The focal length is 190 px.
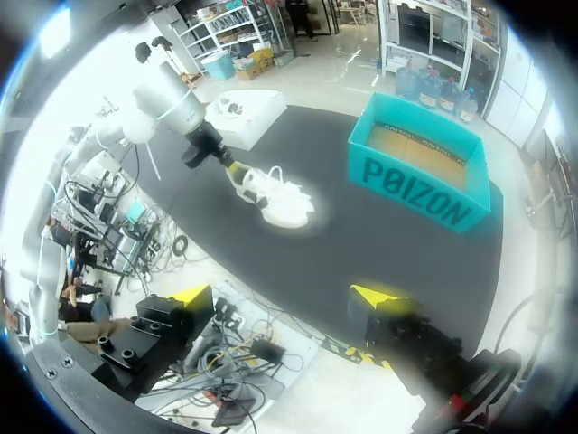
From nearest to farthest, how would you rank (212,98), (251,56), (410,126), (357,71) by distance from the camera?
(410,126), (357,71), (251,56), (212,98)

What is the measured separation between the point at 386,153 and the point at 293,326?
3.326ft

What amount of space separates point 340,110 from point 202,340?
236.2 centimetres

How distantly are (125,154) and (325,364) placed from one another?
229.1 cm

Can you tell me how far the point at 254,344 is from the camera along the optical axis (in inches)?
38.48

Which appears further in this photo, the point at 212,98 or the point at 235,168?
the point at 212,98

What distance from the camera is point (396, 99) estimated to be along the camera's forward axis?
439 mm

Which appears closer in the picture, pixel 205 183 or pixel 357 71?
pixel 205 183

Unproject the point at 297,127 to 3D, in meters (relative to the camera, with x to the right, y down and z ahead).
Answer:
(0.057, -0.359, 0.683)

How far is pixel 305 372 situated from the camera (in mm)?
906

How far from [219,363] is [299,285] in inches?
37.43

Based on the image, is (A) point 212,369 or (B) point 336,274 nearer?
(B) point 336,274

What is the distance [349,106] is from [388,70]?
1.29 metres

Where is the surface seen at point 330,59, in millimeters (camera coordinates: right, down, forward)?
(840, -2791, 2380)

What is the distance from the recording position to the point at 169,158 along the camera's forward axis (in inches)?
33.96

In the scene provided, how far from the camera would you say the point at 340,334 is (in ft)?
1.26

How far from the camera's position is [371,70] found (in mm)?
2011

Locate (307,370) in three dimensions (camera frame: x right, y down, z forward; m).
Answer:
(0.153, 0.941, 0.909)

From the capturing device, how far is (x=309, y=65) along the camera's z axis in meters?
2.40

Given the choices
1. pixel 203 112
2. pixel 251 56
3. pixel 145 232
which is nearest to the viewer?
pixel 203 112

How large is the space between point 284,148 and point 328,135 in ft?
0.54

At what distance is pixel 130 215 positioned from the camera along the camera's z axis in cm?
177.3

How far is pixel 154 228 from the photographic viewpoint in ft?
5.62
